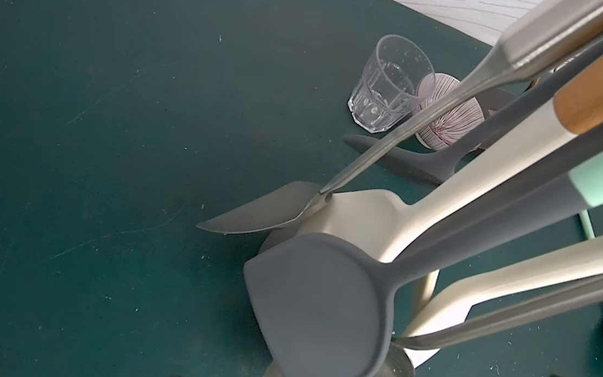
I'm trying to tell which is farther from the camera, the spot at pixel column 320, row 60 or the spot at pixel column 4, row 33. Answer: spot at pixel column 320, row 60
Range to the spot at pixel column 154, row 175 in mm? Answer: 356
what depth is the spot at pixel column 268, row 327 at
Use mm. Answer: 228
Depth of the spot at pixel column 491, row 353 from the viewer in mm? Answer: 402
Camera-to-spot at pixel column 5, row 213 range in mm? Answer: 310
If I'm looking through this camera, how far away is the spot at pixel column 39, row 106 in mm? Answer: 347
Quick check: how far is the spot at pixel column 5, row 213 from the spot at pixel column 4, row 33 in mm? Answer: 152
